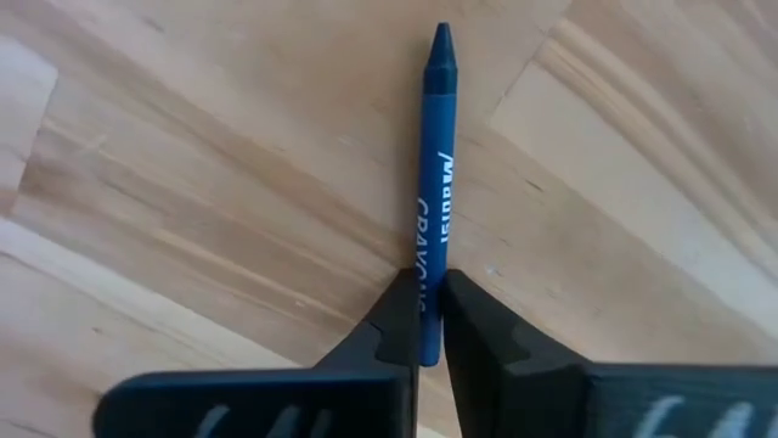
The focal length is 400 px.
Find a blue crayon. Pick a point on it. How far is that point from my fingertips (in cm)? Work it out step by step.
Where the fingertips would meet: at (434, 287), depth ~ 10.9 cm
Blue crayon: at (438, 158), depth ~ 8.6 cm
Ahead = object depth - fingertip depth = 8.6 - 10.9 = -2.3 cm
Right of the fingertips ~ -0.1 cm
Down from the fingertips ~ -3.2 cm
Straight-line distance = sqrt(ahead**2 + right**2 + down**2) = sqrt((-2.3)**2 + (-0.1)**2 + (-3.2)**2) = 3.9 cm
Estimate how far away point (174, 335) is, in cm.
10.9
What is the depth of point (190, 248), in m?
0.10
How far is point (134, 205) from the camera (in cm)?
9.5
